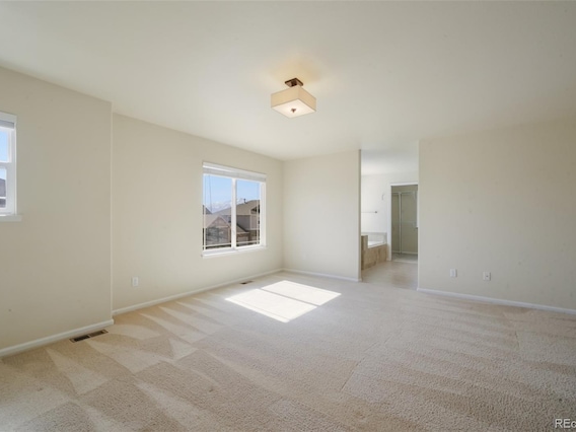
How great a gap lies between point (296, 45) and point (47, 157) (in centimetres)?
259

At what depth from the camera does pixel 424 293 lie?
162 inches

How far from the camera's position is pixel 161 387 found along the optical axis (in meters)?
1.90

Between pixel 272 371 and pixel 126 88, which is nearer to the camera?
pixel 272 371

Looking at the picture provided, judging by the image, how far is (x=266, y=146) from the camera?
4789 millimetres

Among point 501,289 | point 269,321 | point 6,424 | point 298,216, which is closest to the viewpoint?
point 6,424

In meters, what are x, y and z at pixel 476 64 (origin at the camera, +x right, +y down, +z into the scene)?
(1.60, -1.28, 2.15)

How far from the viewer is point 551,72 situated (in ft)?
7.34

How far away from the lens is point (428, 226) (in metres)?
4.19

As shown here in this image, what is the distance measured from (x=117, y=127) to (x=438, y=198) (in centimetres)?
470

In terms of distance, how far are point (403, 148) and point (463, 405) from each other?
164 inches

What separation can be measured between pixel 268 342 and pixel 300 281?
239 cm

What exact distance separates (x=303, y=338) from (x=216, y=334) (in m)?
0.91

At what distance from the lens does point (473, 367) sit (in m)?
2.08

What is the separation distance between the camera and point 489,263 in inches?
146

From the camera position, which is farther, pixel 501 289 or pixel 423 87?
pixel 501 289

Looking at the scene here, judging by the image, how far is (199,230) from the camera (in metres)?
4.24

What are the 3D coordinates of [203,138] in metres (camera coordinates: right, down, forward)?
(-1.37, -1.27, 4.29)

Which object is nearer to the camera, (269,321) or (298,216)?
(269,321)

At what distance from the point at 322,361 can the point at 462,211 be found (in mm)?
3211

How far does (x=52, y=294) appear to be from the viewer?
2629 millimetres

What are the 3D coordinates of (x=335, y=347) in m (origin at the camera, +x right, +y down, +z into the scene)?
(0.45, 1.24, 2.45)

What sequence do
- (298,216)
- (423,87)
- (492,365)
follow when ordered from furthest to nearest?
(298,216) → (423,87) → (492,365)
